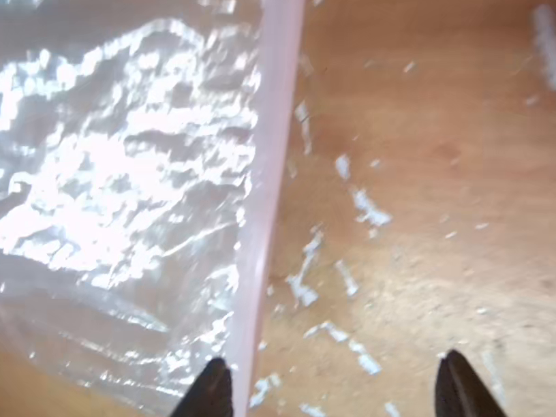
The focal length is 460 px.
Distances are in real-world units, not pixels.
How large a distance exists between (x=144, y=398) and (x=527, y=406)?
0.24m

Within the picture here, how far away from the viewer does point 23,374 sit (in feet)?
1.41

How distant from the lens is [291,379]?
0.25 metres

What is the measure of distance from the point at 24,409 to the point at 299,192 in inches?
13.84

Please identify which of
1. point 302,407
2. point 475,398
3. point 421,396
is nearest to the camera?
point 475,398

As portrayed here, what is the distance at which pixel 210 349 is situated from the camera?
0.914 ft

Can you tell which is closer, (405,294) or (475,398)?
(475,398)

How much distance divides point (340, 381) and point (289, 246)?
0.205ft

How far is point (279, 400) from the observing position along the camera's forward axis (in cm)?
25.5

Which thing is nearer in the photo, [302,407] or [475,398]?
[475,398]

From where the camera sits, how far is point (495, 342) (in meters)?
0.17

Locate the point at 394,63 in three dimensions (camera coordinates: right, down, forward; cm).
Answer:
(4.5, -5.2, 16.6)

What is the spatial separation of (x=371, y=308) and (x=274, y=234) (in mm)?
56

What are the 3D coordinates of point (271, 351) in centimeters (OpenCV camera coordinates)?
(-0.1, 6.5, 25.0)

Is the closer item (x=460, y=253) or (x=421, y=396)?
(x=460, y=253)

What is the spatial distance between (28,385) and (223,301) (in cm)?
25.1

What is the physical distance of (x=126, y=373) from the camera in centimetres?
33.6

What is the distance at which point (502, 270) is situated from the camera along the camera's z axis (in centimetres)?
16.5

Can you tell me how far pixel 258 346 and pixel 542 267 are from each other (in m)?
0.15

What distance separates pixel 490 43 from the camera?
5.66 inches

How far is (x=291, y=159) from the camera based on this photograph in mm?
209

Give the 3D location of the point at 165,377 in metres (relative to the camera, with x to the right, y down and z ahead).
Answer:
(-0.065, 0.092, 0.311)

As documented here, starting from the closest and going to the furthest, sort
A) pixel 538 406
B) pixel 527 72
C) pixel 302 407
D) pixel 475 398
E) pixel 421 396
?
pixel 475 398
pixel 527 72
pixel 538 406
pixel 421 396
pixel 302 407
